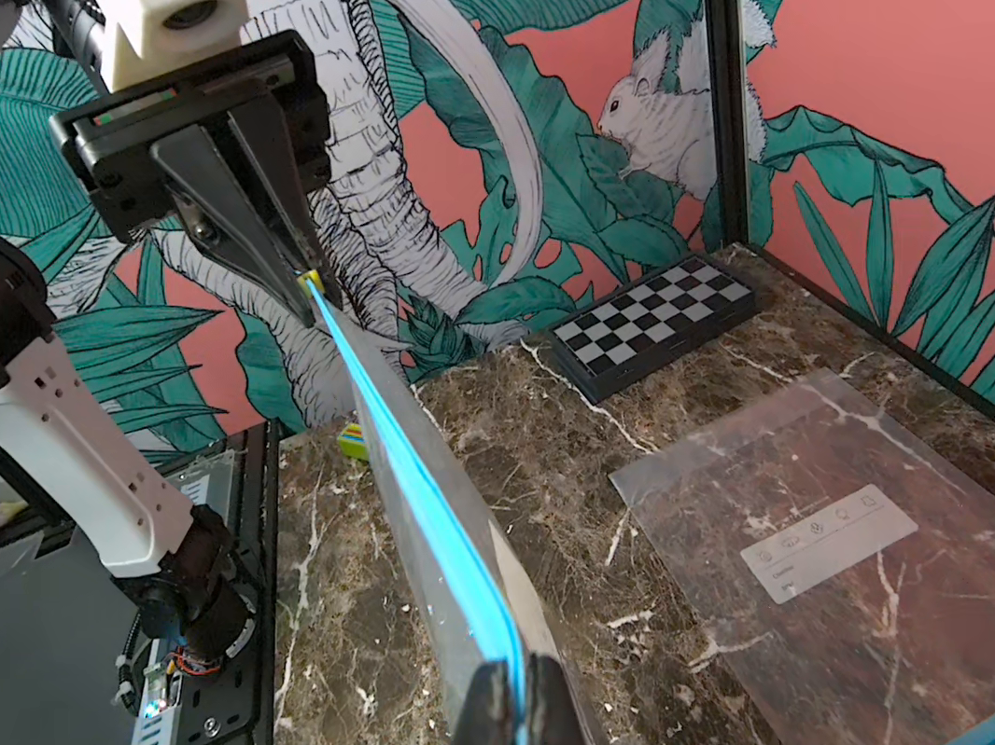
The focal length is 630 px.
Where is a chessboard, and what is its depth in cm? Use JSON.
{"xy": [682, 303], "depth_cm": 78.1}
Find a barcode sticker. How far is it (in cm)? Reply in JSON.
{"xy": [838, 536], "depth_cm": 54.1}
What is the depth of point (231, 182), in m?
0.238
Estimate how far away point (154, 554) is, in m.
0.512
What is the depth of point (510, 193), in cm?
83.0
